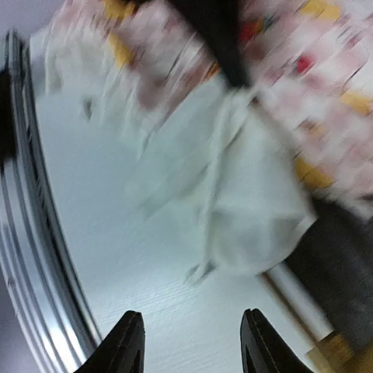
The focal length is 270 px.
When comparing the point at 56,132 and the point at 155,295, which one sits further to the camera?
the point at 56,132

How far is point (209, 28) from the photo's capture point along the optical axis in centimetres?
13.0

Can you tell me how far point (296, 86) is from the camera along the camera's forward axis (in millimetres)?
148

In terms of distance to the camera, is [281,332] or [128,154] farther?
[128,154]

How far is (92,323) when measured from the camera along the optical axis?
30.3cm

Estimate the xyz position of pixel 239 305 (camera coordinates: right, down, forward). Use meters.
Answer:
(0.060, 0.137, 0.282)

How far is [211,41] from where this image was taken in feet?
0.443

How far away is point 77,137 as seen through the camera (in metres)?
0.369

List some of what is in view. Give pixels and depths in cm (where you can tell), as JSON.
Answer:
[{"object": "blurred quilt", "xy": [325, 101]}, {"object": "metal rail", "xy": [15, 233], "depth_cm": 33.8}]

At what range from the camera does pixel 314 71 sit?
15.9cm

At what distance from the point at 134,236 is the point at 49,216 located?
136 mm

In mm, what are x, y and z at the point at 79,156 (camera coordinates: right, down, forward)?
(-153, -43, 361)

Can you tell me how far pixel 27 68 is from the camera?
0.431 meters

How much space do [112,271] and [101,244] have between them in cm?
3.8

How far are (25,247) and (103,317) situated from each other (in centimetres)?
15.1

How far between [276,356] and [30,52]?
2.014 feet

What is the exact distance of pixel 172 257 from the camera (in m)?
0.307
